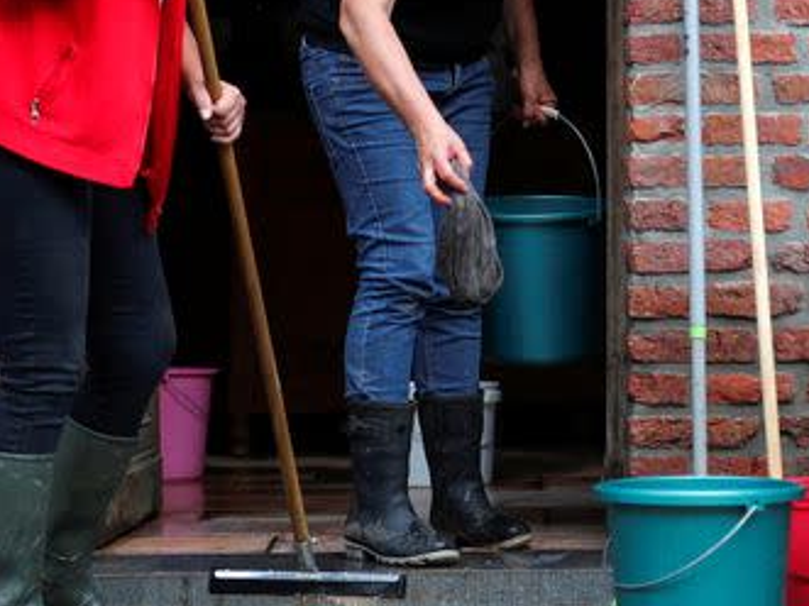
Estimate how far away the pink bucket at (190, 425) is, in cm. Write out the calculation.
Endpoints: (188, 367), (175, 484)
True span ~ 30.3 cm
Span in pixels = sqrt((188 - 175)**2 + (484 - 367)**2) = 118 px
Focal length ~ 2690 px
Depth = focal length * true span / span in pixels = 2690 * 30.3 / 118 = 690.7 cm
